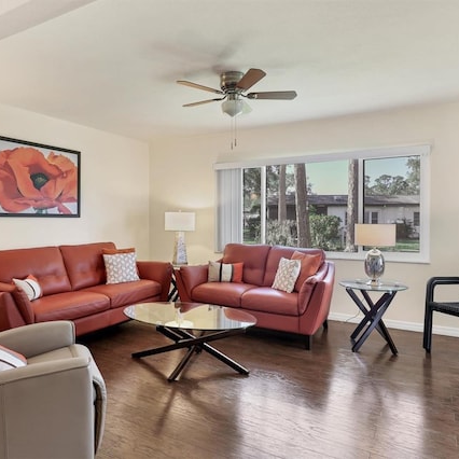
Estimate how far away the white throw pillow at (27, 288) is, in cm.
342.2
